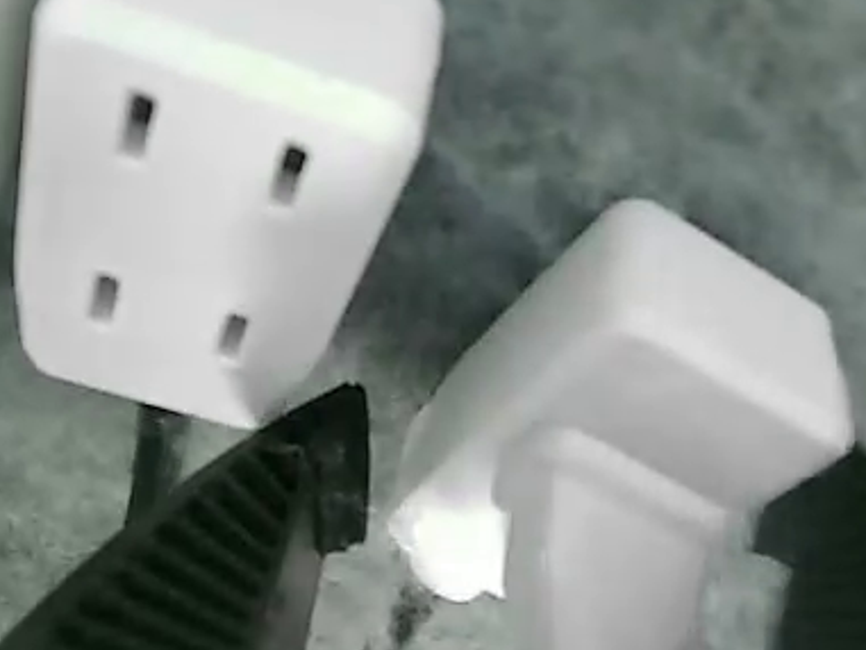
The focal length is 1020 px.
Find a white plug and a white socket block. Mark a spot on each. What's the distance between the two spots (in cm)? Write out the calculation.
White plug: at (655, 389), depth ≈ 9.2 cm
White socket block: at (237, 71), depth ≈ 7.8 cm
Gap in the image plane ≈ 4.3 cm
Depth gap = 9.2 - 7.8 = 1.4 cm
Straight-line distance = sqrt(gap in the image plane^2 + depth gap^2) = sqrt(4.3^2 + 1.4^2) = 4.5 cm
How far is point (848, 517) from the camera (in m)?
0.103
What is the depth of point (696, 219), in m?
0.109
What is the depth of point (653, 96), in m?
0.101
